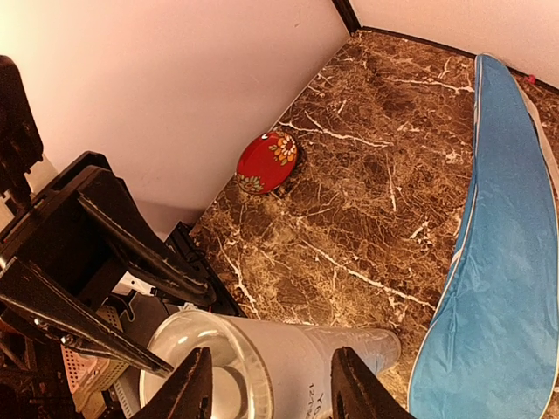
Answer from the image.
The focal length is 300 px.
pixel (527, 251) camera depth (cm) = 31
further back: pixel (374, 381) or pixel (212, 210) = pixel (212, 210)
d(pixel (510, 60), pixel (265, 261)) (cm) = 66
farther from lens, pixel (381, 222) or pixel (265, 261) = pixel (265, 261)
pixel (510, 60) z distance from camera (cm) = 42
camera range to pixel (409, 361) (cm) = 37
